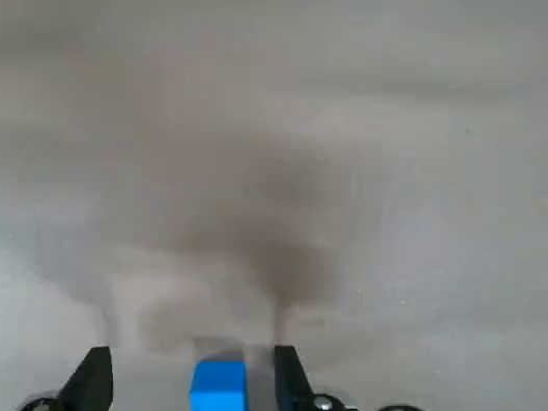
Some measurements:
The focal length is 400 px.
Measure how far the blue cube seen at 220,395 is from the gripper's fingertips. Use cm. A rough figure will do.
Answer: 2 cm
